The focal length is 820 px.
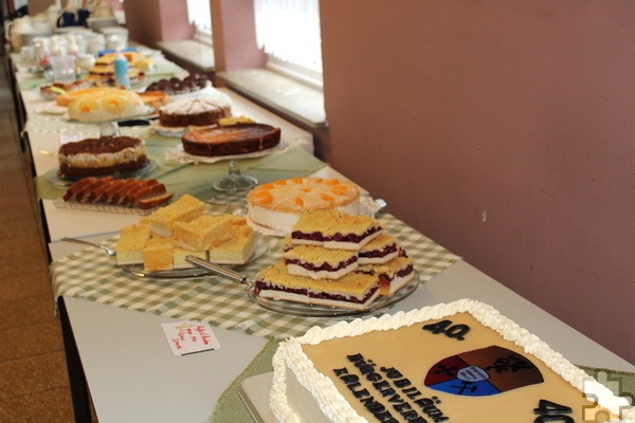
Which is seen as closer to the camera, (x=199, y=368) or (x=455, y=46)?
(x=199, y=368)

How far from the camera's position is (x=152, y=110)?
9.54ft

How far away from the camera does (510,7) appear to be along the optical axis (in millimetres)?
1836

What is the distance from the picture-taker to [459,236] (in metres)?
2.22

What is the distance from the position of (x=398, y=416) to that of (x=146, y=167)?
166 centimetres

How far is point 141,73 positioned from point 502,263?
7.77 ft

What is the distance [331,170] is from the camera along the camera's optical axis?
235cm

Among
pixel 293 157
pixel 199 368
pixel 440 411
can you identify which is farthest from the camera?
pixel 293 157

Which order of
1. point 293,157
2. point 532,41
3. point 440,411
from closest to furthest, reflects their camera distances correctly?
1. point 440,411
2. point 532,41
3. point 293,157

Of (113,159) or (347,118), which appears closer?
(113,159)

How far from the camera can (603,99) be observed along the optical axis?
160cm

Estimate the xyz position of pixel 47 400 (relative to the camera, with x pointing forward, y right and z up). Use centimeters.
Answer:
(245, -81, -56)

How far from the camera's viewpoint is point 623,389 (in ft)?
3.79

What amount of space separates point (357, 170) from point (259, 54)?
144 cm

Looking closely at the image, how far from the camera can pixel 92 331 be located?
1.42 meters

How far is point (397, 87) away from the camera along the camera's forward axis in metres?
2.41

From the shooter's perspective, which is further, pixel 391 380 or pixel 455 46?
pixel 455 46

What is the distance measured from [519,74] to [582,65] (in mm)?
210

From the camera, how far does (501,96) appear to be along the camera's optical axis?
6.30ft

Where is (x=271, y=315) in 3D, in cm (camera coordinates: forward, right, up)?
(143, -8, -18)

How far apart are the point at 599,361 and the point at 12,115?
6.48m

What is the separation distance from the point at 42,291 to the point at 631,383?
2.59 m

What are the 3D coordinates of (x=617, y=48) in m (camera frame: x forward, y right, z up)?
(1.55, 0.57, 0.31)
